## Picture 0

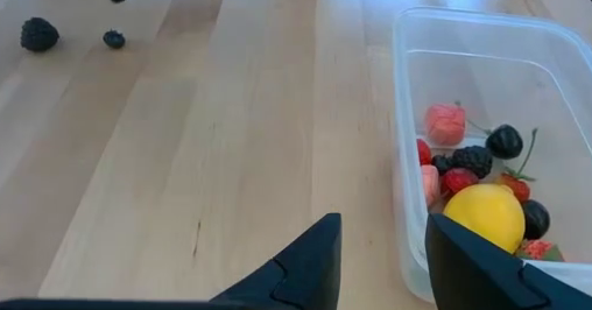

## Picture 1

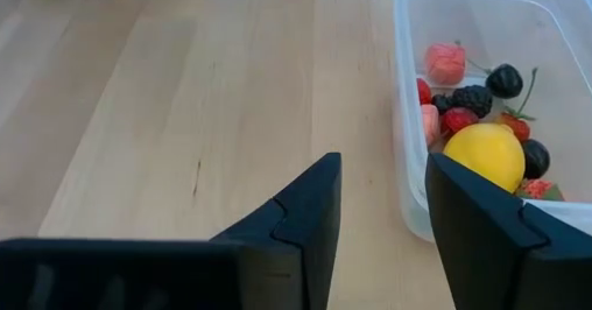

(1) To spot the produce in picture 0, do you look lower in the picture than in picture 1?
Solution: Yes.
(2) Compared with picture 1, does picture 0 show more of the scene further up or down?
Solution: Up.
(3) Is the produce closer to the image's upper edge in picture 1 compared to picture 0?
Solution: Yes.
